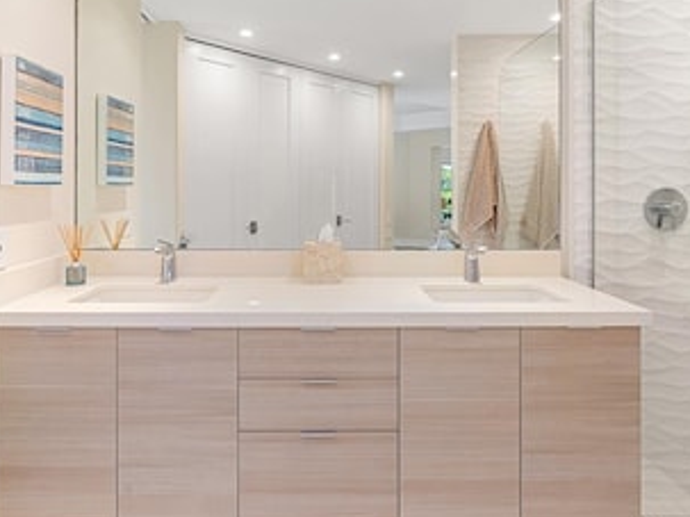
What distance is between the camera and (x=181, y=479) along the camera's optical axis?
175 centimetres

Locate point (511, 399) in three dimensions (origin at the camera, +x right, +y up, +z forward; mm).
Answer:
(453, -372, 1743)

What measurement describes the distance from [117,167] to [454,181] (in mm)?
1270

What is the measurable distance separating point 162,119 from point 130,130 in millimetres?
126

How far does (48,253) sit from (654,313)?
2.02 meters

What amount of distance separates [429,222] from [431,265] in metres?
0.16

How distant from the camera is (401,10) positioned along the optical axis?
2.23 meters

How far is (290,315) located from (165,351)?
359 millimetres

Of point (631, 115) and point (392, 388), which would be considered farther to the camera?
point (631, 115)

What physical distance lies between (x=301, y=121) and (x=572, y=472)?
1.47 meters

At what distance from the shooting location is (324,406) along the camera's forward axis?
1.74 metres

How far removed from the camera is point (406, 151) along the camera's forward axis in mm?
2290

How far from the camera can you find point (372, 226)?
7.63ft

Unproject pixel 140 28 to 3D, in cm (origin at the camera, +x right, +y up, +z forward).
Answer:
(-79, 89, 223)

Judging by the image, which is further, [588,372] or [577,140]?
[577,140]

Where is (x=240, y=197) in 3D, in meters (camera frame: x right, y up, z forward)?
(-0.40, 0.25, 2.31)

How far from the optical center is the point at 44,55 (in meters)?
1.94

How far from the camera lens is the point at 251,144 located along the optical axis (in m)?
2.32

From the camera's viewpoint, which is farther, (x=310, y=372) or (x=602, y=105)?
(x=602, y=105)

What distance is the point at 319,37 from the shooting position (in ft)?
7.48

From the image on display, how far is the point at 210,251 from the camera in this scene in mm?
2312
